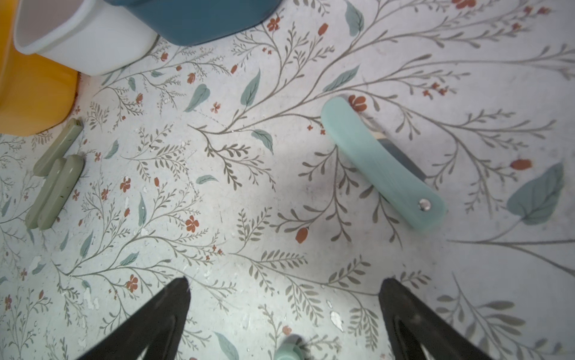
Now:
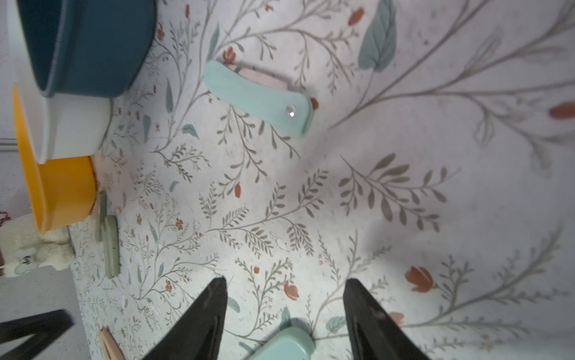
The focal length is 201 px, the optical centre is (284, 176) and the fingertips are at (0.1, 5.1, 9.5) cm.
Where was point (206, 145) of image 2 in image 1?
[281, 166]
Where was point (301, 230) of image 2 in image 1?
[370, 318]
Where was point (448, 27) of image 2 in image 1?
out of view
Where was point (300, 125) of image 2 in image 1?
[428, 223]
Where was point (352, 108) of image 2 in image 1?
[484, 238]
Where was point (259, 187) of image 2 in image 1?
[334, 248]
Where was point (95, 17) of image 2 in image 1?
out of view
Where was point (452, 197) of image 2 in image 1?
out of view
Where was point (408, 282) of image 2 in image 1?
out of view
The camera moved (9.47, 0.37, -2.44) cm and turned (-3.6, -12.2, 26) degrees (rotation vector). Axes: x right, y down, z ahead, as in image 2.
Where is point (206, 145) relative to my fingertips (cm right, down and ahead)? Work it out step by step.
Match in image 1: (281, 166)
Lens distortion: small
With the camera's turn undone = (281, 166) rotated by (3.6, 12.2, -26) degrees = (316, 146)
Disparity in x = 316 - 206 = 110 px
Pixels from centre = 316 - 284 = 32 px
Depth = (focal length · move right - pixels from centre · move ahead) / disparity = (201 · 9.47 - 32 · (-2.44)) / 110 = (1903.47 - (-78.08)) / 110 = 1981.55 / 110 = 18.0 cm
Right of the camera ≈ -7.0 cm
Down from the camera ≈ -2.6 cm
From the fingertips = (right, down, depth) - fingertips = (-7.0, -2.6, 18.0) - (0.1, 5.1, 9.5) = (-7.1, -7.7, 8.5) cm
Is that point where the fingertips would close? no
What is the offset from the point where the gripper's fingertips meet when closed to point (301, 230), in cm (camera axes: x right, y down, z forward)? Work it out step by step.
Match in image 1: (370, 318)
Lens distortion: small
With the camera's turn undone = (370, 318) rotated by (3.6, 12.2, -26) degrees = (482, 253)
Disparity in x = 482 - 301 = 181 px
Pixels from centre = 482 - 284 = 198 px
Depth = (focal length · move right - pixels from centre · move ahead) / disparity = (201 · 9.47 - 198 · (-2.44)) / 181 = (1903.47 - (-483.12)) / 181 = 2386.59 / 181 = 13.2 cm
Right of the camera ≈ 1.1 cm
Down from the camera ≈ 3.3 cm
From the fingertips = (right, down, depth) - fingertips = (1.1, 3.3, 13.2) - (0.1, 5.1, 9.5) = (1.0, -1.8, 3.7) cm
Is that point where the fingertips would close? no
